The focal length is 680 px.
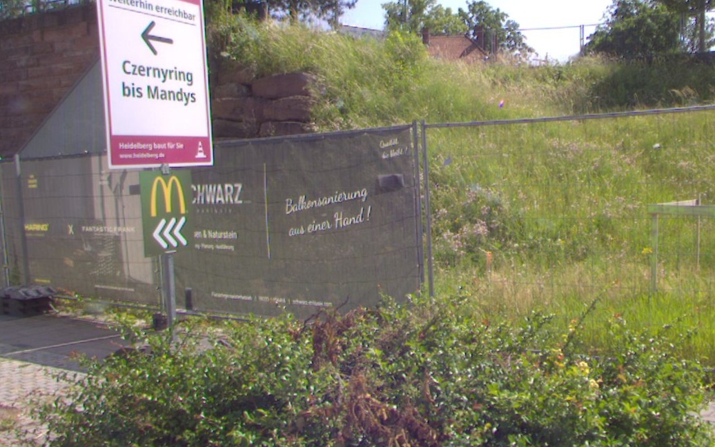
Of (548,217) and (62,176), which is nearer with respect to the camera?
(62,176)

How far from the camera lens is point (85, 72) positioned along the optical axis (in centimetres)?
1591

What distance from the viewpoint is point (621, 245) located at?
8968mm

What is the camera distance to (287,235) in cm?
669

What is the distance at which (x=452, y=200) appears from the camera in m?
10.5

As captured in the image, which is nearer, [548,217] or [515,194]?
[548,217]

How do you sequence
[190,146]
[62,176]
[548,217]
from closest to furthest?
[190,146] < [62,176] < [548,217]

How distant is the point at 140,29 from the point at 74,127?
12708 millimetres

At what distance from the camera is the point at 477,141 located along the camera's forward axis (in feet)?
42.8

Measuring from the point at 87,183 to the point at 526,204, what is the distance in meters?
5.93

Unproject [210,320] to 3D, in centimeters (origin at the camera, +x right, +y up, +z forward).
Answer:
(-165, -106, 805)

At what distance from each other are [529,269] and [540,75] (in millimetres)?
17239

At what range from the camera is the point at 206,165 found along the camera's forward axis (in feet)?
15.4

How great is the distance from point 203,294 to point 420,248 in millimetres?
2902

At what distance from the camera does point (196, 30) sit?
460 cm

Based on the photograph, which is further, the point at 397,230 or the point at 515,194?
the point at 515,194

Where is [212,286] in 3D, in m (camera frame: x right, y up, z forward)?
(-1.52, -0.64, 7.45)

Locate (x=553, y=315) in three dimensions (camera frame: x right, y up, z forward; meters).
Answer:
(1.73, -0.78, 5.83)

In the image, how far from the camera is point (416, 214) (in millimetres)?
5768

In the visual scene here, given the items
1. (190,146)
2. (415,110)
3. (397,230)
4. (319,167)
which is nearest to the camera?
(190,146)

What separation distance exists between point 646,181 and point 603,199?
6.50 ft

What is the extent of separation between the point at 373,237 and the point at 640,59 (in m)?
19.7

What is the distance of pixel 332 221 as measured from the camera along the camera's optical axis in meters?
6.33
